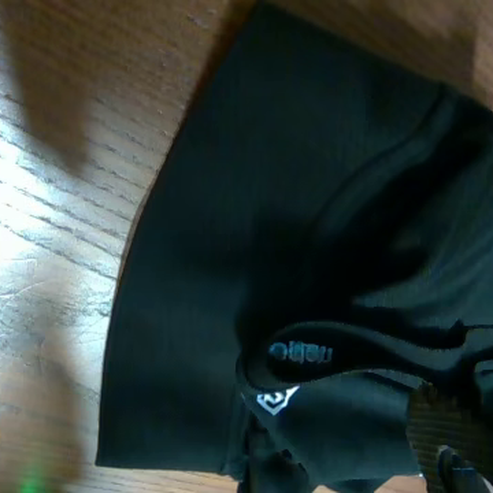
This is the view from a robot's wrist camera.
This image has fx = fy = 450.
My fingers vs the black fabric at x=333, y=234: how far apart, left to right?
Options: 2 inches to the left | 2 inches to the right
Answer: 2 inches to the right
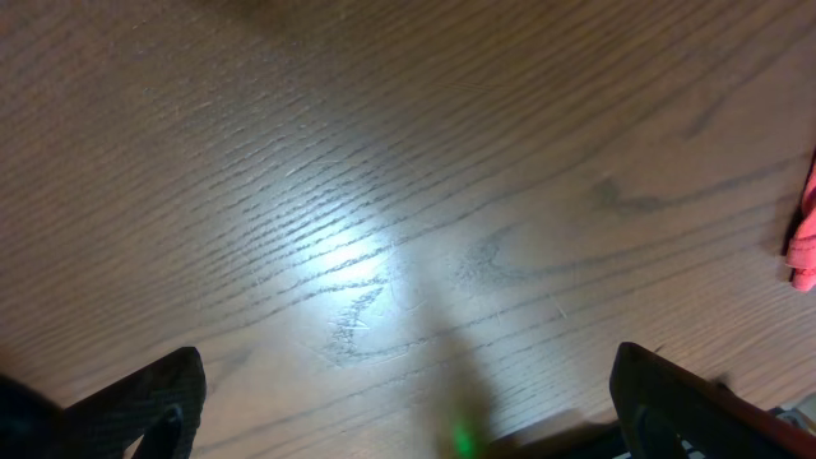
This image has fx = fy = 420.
My fingers vs the fabric at x=803, y=242: how far apart, left to right?
Options: 9 inches to the left | 9 inches to the right
Answer: 9 inches to the right
